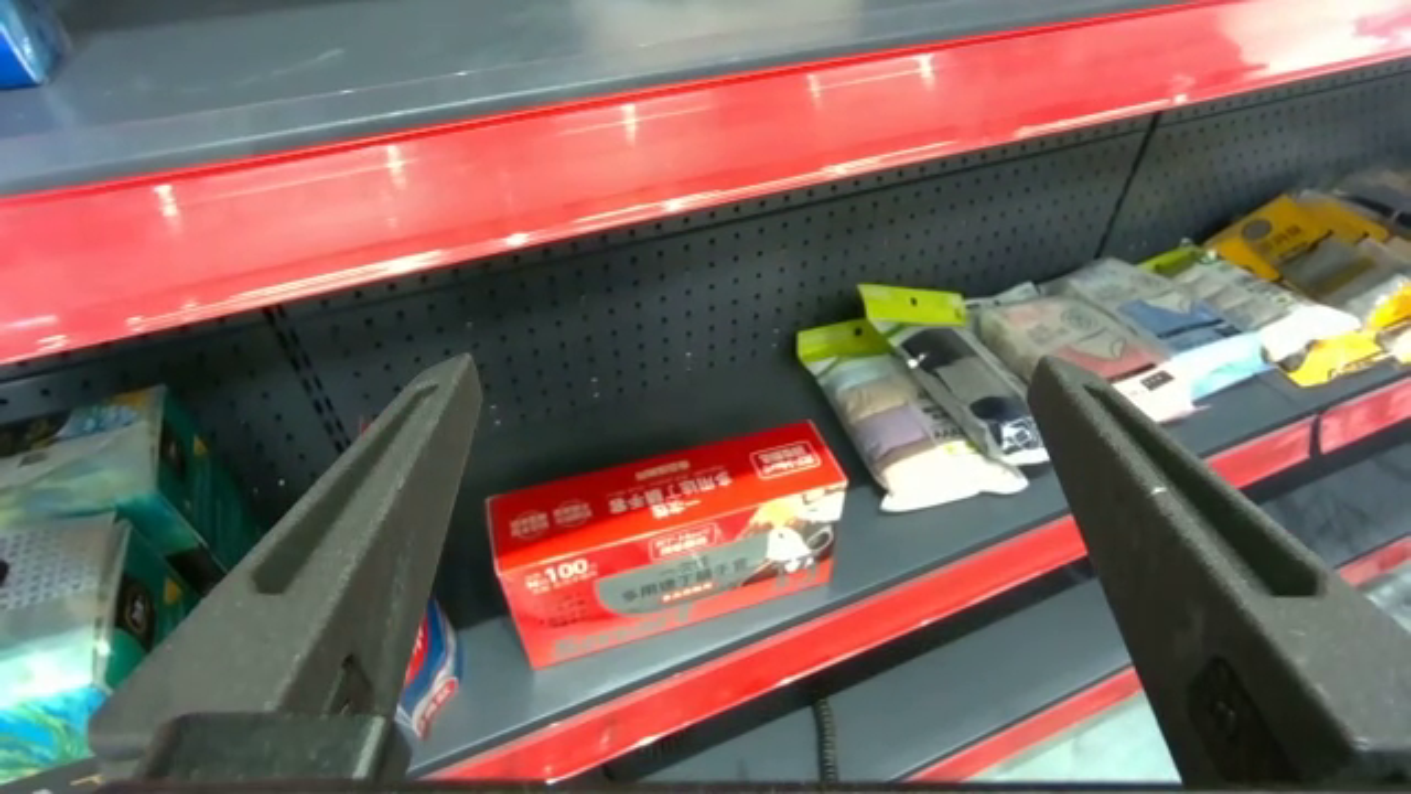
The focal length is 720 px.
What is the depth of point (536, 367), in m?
0.689
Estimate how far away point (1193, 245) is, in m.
0.883
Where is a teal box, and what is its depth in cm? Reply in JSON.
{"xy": [95, 598], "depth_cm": 36.3}
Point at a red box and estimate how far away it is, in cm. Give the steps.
Pixel: (649, 543)
Edge pixels: (502, 585), (840, 501)
Size in pixels = √((840 - 502)² + (585 - 501)²) = 348 px
Actual size ≈ 23.5 cm
Depth = focal length · actual size / size in pixels = 720 · 23.5 / 348 = 48.6 cm
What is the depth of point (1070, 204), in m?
0.811
